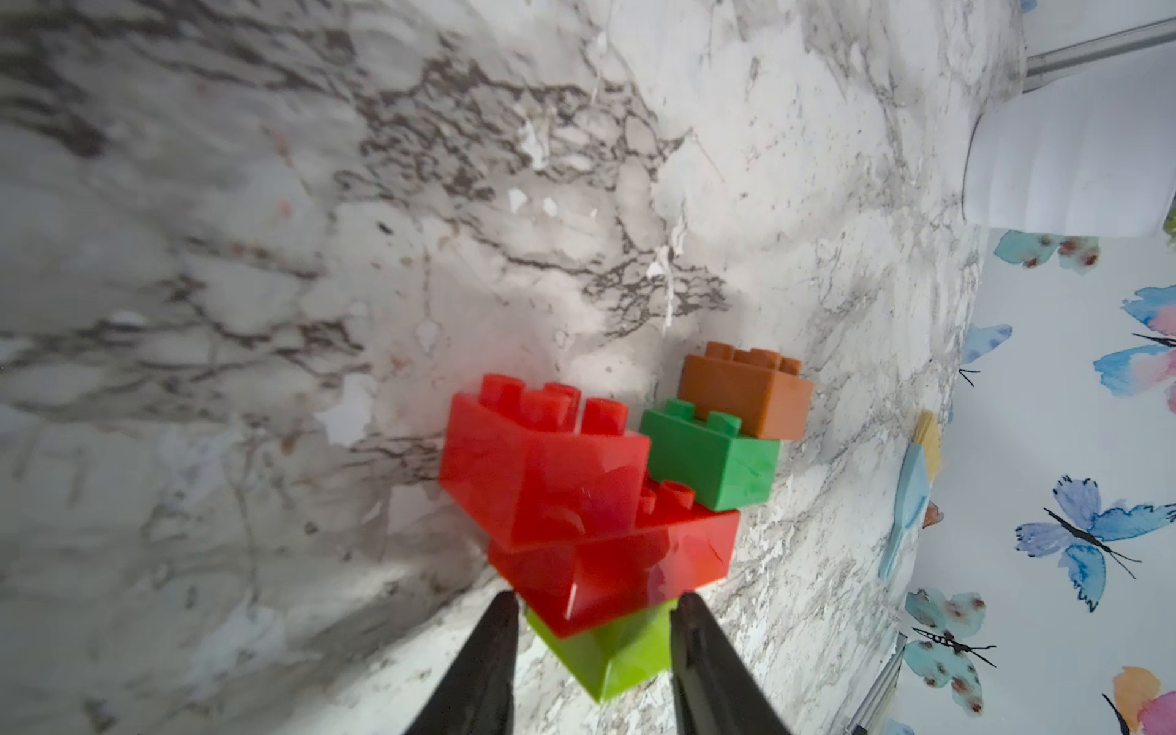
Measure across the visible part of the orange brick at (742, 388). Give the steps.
True span ≈ 4.1 cm
Edges: (682, 375), (809, 404)
Span in pixels = √((809 − 682)² + (404 − 375)²) = 130 px
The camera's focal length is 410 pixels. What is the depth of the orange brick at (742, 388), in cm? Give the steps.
Distance = focal length × true span ÷ span in pixels = 410 × 4.1 ÷ 130 = 12.9 cm
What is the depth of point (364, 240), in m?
0.07
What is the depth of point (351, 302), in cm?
7.5
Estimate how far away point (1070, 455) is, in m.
0.50
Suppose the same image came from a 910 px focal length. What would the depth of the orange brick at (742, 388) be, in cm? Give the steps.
Distance = focal length × true span ÷ span in pixels = 910 × 4.1 ÷ 130 = 28.7 cm
